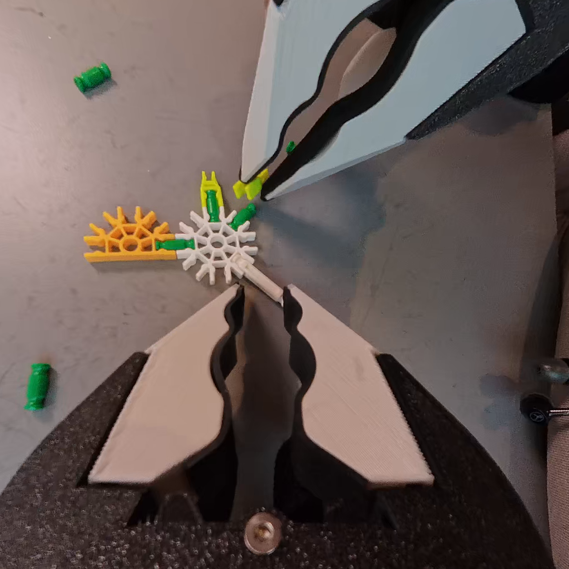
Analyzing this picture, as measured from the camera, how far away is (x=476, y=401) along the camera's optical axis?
166mm

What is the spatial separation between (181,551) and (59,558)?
21 millimetres

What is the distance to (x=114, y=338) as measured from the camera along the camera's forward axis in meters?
0.135

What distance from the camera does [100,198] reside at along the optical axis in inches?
6.11

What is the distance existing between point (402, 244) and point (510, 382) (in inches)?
3.64

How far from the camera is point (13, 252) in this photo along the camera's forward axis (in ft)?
0.451

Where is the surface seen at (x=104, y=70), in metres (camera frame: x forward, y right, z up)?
(0.172, -0.089, 0.103)

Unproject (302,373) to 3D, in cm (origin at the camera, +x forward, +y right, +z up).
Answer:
(10.5, 0.5, -3.0)

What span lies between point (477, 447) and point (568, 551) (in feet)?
0.401

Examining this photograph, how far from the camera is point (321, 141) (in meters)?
0.140

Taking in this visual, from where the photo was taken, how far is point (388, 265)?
0.181m

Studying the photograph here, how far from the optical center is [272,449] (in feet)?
0.442

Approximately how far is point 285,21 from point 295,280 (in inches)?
3.73

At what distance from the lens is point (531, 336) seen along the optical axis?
18.7cm

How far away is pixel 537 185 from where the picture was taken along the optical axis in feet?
0.742

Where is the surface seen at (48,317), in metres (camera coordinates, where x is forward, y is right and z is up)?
(0.132, -0.099, -0.015)

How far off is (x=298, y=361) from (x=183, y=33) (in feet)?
0.643

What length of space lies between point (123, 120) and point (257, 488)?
185 mm
